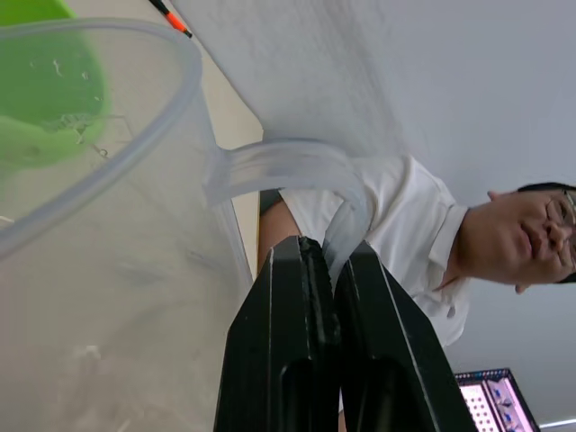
Q1. For this image, determine the depth of the spot at pixel (369, 321). A rough figure will do. Say it as you would aloud.
A1. Sixty millimetres

Q2. depth from camera for the spot at pixel (339, 80)
A rough figure will do. Say it as you would aloud.
A2. Seven hundred one millimetres

Q3. Tell me how much more distant the spot at pixel (340, 69) is than the spot at pixel (427, 328). A rough figure will do. Say it as you would aloud.
A3. Six hundred twenty-two millimetres

Q4. Is the spot at pixel (394, 51) less than 1000 millimetres away from where the picture was taken?
A4. Yes

Q5. Estimate how far the spot at pixel (369, 321) lies from the spot at pixel (394, 51) in the physical scene. A rough figure will do. Say it as you would aloud.
A5. Six hundred sixty-one millimetres

